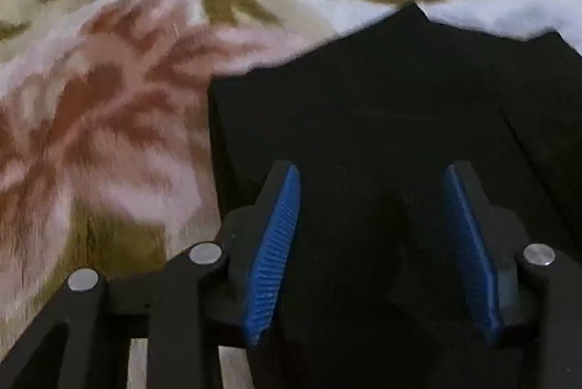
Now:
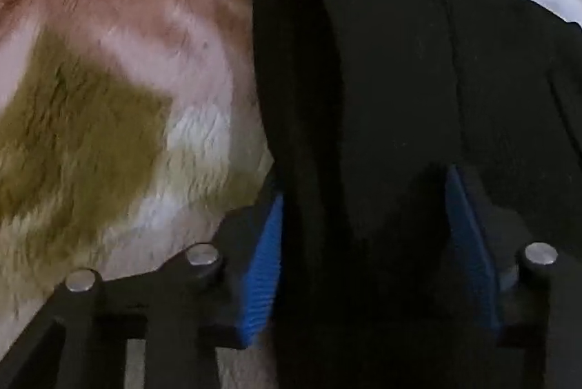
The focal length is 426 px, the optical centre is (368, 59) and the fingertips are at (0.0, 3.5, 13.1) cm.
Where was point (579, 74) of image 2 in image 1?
[556, 89]
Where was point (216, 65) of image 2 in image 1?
[190, 192]
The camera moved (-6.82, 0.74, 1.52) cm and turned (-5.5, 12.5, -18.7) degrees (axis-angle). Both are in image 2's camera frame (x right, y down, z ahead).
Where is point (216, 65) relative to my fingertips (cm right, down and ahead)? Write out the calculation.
Match in image 1: (190, 192)
Lens distortion: too large to triangulate
Depth ~ 12.4 cm
Right of the camera ~ -4.6 cm
Down from the camera ~ 0.2 cm
Offset = (right, down, depth) - fingertips = (-4.6, 0.2, 12.4) - (0.0, 3.5, 13.1) = (-4.6, -3.3, -0.7) cm
Between the fingers? no
